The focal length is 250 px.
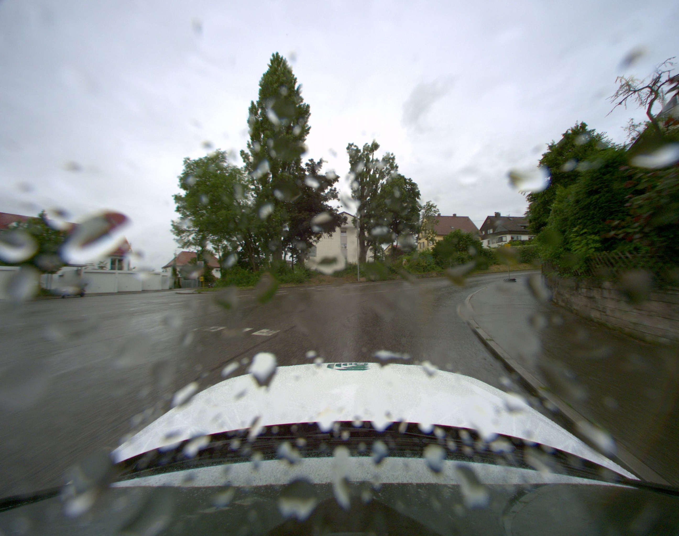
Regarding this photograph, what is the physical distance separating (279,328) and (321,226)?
1942cm

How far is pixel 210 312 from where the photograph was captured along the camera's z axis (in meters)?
8.67

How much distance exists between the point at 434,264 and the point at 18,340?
34.9m

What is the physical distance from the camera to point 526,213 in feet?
63.5

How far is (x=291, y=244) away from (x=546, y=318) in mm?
27373

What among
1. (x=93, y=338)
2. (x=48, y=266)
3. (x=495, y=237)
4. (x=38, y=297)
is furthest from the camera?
(x=495, y=237)

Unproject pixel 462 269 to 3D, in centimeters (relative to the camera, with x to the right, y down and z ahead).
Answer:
(1596, 41, 3420)

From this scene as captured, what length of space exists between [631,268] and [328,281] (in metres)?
20.9

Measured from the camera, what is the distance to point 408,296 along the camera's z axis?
12.8m

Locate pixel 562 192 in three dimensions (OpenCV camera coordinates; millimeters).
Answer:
(8527, -2857, 9941)

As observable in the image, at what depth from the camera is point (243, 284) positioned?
76.8 feet

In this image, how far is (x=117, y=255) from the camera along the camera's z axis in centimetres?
3905

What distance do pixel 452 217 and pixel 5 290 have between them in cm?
6736

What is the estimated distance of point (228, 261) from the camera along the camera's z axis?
33.5m

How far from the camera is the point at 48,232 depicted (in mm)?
22651

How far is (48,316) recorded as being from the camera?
8.34 metres

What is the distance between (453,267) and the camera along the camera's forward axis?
34000mm

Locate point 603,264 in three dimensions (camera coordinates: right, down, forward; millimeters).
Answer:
(6185, -34, 6050)

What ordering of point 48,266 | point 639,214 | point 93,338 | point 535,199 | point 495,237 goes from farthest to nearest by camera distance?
point 495,237, point 48,266, point 535,199, point 93,338, point 639,214

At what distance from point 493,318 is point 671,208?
4.09 meters

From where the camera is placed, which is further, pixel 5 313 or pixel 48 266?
pixel 48 266

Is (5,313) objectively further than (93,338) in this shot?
Yes

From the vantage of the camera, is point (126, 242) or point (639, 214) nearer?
point (639, 214)
